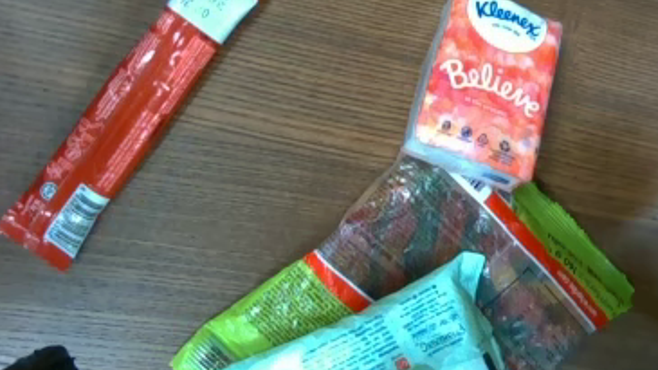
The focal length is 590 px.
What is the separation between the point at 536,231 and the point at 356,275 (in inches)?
3.30

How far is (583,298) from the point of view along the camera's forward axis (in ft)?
0.86

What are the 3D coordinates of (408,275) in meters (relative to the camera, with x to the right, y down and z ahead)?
(0.036, 0.040, 0.261)

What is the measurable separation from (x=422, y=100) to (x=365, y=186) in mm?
60

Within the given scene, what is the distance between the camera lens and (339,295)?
0.853 ft

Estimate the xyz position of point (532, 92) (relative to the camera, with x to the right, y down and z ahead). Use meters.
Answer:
(0.084, -0.038, 0.234)

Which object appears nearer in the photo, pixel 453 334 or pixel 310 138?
pixel 453 334

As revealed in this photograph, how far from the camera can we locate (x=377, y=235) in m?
0.26

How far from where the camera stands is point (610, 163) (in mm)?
277

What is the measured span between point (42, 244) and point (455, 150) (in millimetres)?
184

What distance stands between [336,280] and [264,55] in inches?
4.15

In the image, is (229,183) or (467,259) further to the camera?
(229,183)

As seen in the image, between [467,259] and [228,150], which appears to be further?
[228,150]

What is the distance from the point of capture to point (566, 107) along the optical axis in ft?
0.90

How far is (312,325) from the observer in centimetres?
26.3

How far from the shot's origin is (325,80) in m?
0.27

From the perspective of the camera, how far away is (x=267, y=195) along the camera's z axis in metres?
0.27

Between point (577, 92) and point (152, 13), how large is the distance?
0.20m

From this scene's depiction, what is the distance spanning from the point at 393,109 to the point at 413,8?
0.154 ft

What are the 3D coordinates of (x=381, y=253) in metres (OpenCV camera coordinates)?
(0.024, 0.030, 0.258)

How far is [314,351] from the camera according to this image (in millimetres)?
247
